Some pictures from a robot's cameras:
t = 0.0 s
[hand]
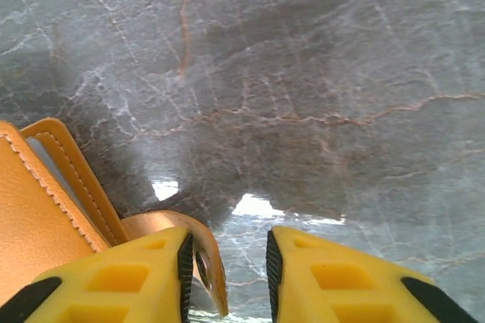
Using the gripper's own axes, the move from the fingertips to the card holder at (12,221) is 2.3 inches to the left, 0.3 inches up and 0.0 inches back.
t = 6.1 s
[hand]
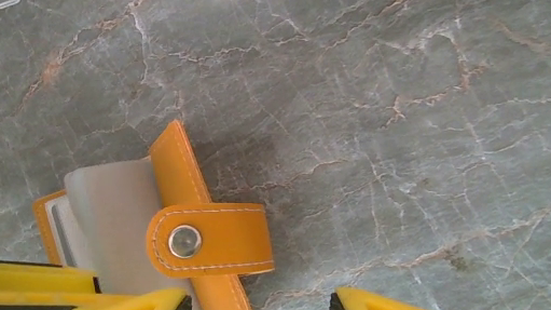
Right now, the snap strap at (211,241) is 2.0 inches from the gripper tips.
